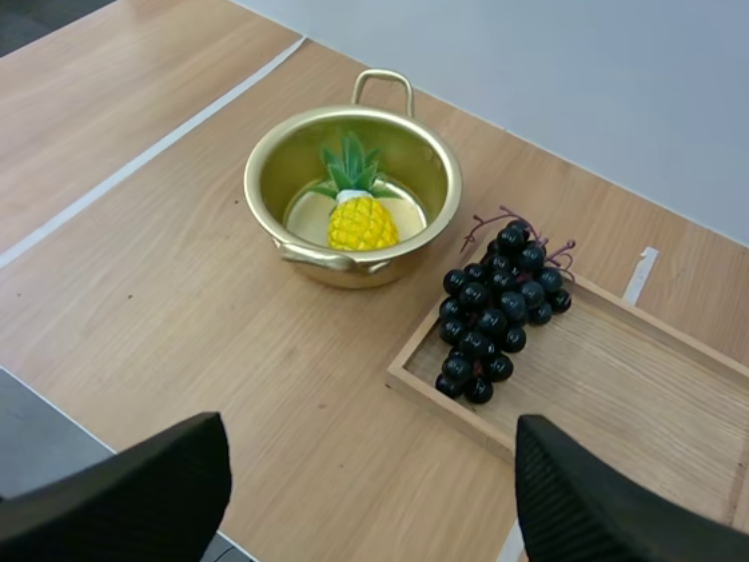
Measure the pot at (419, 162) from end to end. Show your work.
Actual size ≈ 16.1 cm
Edge pixels: (308, 111), (408, 272)
Size in pixels = √((408 - 308)² + (272 - 111)²) = 190 px
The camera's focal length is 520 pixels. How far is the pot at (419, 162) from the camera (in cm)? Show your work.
Distance from the camera = focal length × actual size / size in pixels = 520 × 16.1 / 190 = 44.1 cm
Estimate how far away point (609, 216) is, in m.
0.50
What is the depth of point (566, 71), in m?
0.47
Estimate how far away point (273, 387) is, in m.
0.38
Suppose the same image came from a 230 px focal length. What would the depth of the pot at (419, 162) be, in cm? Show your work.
Distance from the camera = focal length × actual size / size in pixels = 230 × 16.1 / 190 = 19.5 cm
